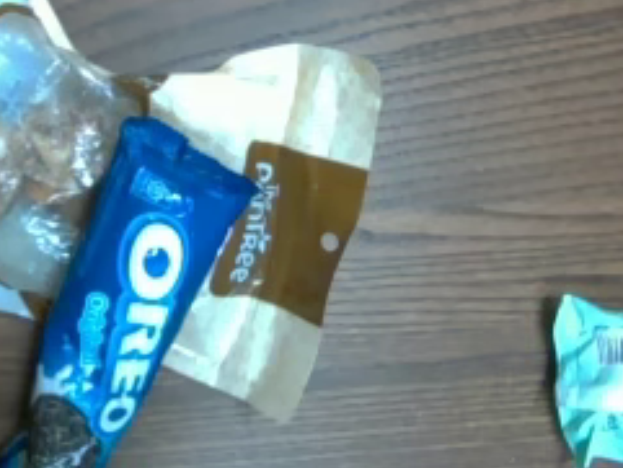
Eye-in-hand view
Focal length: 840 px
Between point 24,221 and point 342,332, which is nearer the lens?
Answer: Pretty sure it's point 24,221.
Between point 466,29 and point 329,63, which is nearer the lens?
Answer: Pretty sure it's point 329,63.
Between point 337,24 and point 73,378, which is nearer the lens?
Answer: Pretty sure it's point 73,378.
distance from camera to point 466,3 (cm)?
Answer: Estimated at 41.9 cm.
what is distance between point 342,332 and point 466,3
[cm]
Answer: Somewhere around 17.2 cm.
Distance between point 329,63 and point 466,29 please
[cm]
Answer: Estimated: 10.6 cm.
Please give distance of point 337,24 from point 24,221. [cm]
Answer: Roughly 17.5 cm in a straight line.
